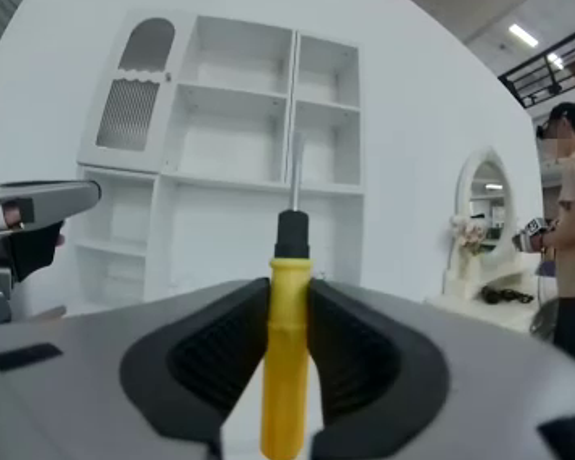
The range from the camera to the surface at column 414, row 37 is 1.126 meters.
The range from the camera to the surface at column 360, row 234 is 0.858 meters.
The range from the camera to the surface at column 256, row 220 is 1.008 meters.
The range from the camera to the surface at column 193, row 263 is 0.970 meters.
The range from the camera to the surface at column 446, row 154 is 1.211 meters.
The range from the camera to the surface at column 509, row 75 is 2.921 meters.
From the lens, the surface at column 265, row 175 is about 0.997 meters away.
